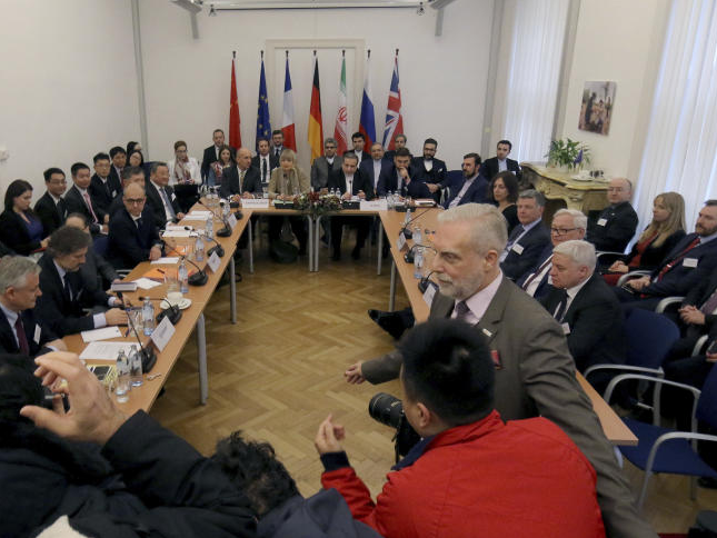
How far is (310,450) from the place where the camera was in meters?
3.52

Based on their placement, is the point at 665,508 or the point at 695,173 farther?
the point at 695,173

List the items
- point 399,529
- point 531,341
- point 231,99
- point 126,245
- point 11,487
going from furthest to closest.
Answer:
point 231,99 > point 126,245 > point 531,341 > point 399,529 > point 11,487

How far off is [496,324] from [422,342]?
59 cm

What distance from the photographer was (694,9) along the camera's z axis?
5.59 m

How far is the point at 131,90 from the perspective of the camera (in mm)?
9527

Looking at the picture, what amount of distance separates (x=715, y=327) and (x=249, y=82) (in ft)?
27.8

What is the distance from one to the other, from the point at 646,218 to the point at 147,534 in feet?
20.8

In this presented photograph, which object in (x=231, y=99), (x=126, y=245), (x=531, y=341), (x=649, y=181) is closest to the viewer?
(x=531, y=341)

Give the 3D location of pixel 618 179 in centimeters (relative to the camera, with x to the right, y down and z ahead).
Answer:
(263, -91, 619)

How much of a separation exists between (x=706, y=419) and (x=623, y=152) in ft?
14.2

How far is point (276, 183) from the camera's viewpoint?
25.8 ft

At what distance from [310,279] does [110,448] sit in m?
5.71

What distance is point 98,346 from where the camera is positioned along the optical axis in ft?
9.88

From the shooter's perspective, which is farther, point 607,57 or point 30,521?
point 607,57

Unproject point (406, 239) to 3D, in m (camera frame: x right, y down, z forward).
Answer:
(0.45, -0.29, 5.67)

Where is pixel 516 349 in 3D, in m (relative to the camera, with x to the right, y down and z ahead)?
(0.52, 0.27, 1.98)

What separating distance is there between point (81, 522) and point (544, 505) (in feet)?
3.26

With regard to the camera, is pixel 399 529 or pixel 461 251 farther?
pixel 461 251

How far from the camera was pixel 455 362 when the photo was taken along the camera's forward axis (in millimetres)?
1492

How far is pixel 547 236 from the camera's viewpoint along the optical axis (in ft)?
15.4

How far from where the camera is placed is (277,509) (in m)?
1.20

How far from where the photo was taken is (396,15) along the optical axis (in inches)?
395
